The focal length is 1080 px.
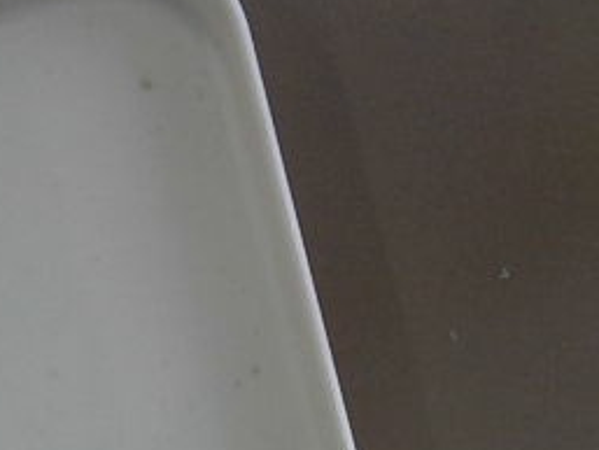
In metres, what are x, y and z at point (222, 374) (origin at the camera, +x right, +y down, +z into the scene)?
(-0.017, 0.032, 0.233)

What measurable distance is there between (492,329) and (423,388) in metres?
0.02

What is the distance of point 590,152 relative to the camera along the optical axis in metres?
0.24

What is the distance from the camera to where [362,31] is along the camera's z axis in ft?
0.80

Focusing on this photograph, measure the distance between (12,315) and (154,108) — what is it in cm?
5.6

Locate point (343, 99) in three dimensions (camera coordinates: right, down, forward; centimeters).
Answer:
(0.9, -2.7, 24.1)

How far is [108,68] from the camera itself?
240 mm

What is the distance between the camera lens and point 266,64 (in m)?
0.24

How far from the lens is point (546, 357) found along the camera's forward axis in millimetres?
234

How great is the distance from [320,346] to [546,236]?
0.173 ft

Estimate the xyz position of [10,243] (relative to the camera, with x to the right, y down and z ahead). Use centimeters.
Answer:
(-6.4, 0.4, 23.7)

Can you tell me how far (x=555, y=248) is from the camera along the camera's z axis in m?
0.24

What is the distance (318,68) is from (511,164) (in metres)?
0.05

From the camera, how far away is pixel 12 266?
0.24 m

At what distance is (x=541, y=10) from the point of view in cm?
24.2

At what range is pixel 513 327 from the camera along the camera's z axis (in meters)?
0.23

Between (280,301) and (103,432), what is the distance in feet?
0.16

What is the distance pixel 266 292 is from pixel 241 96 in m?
0.04
